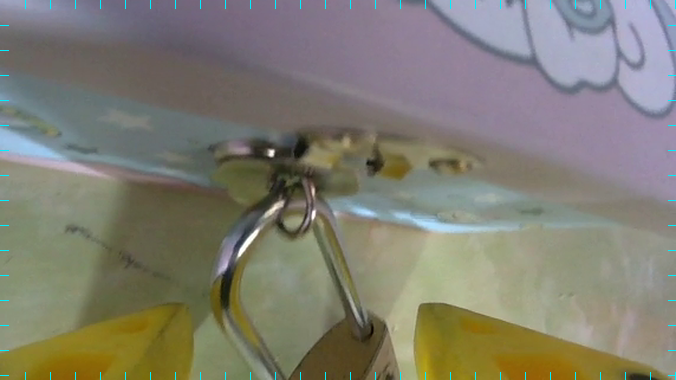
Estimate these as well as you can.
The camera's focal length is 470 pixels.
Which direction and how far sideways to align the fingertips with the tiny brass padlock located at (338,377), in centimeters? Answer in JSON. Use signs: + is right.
{"right_cm": 0.7}
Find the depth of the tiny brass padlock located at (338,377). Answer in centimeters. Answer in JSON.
{"answer_cm": 9.5}
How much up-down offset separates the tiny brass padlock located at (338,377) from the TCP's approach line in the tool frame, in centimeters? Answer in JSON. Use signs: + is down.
{"down_cm": 1.4}
